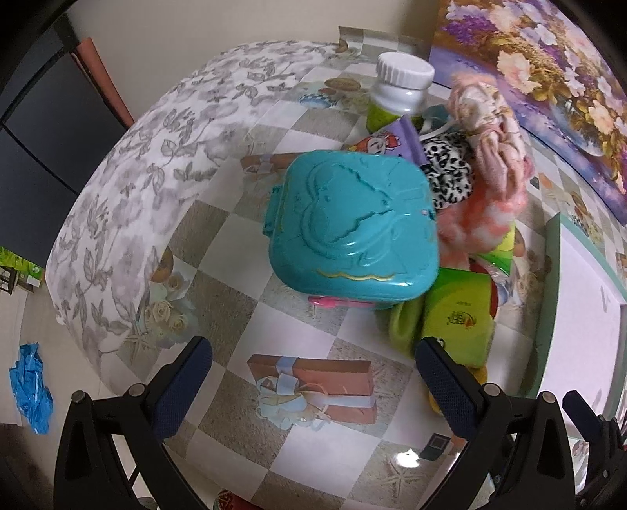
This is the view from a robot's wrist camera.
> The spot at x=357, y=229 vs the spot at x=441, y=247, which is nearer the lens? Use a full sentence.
The spot at x=357, y=229 and the spot at x=441, y=247 differ in depth, and the closer of them is the spot at x=357, y=229.
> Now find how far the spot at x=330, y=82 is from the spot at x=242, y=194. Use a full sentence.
In the real scene, the spot at x=242, y=194 and the spot at x=330, y=82 are separated by 235 millimetres, point to point.
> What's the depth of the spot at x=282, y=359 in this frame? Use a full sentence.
The image puts the spot at x=282, y=359 at a depth of 172 millimetres.
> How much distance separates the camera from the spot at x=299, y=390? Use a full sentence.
The range from the camera to the spot at x=299, y=390 is 164 millimetres.
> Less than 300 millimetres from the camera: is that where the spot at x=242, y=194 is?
Yes.
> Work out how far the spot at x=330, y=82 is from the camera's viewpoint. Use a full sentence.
The spot at x=330, y=82 is at a depth of 280 millimetres.
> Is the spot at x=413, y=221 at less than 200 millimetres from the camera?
Yes.
